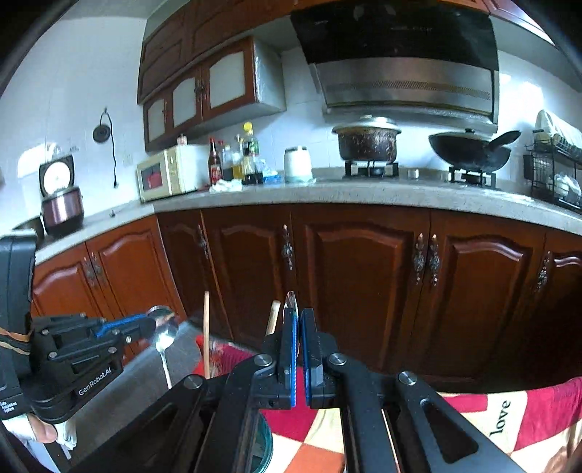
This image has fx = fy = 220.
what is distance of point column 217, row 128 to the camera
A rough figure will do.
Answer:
122 cm
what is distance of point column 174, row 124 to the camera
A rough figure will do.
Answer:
109 cm
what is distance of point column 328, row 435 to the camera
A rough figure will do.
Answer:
24 cm
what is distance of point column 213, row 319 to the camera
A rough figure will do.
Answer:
111 cm
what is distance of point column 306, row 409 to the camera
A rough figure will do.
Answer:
28 cm
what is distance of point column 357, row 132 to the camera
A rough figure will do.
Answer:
63 cm
